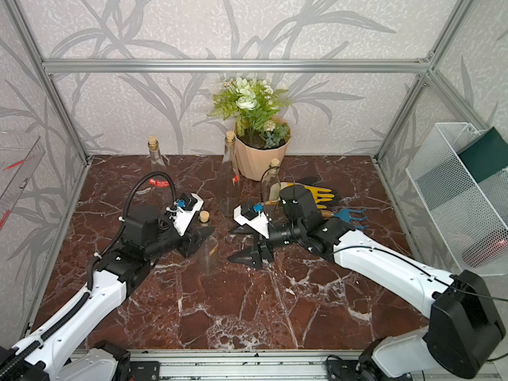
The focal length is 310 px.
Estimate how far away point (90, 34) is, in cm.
90.6
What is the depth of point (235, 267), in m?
0.94
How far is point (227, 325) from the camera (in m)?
0.83
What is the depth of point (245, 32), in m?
0.91
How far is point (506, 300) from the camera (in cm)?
41.6
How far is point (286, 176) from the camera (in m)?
1.17
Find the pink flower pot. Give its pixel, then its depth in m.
(253, 163), 1.057 m
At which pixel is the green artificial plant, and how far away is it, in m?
(255, 106), 0.964 m
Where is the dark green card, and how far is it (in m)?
(487, 155), 0.739 m
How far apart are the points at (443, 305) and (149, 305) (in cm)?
68.6
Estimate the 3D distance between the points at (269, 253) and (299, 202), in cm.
13.7
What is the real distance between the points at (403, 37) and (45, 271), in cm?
130.3
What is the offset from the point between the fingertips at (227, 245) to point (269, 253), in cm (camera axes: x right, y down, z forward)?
8.8, 0.6, -6.7
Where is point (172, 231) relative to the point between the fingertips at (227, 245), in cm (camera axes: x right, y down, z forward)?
-12.4, -4.1, -5.9
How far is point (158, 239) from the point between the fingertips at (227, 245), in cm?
17.2
